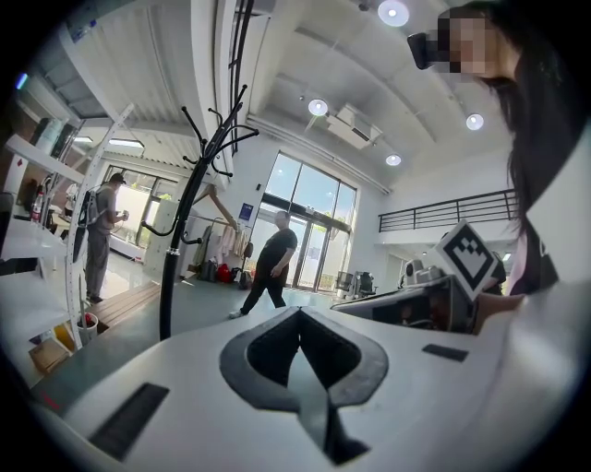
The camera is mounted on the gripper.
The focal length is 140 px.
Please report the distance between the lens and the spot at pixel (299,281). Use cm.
449.4 cm
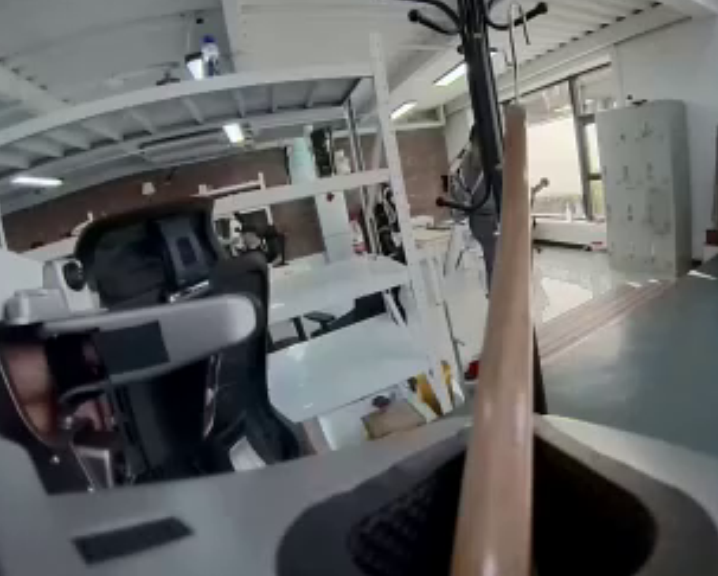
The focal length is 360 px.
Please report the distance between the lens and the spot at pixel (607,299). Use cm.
239.9 cm
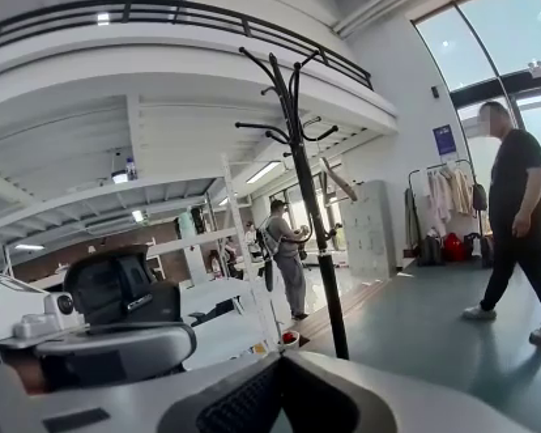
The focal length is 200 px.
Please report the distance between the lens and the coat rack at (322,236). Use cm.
65.0 cm
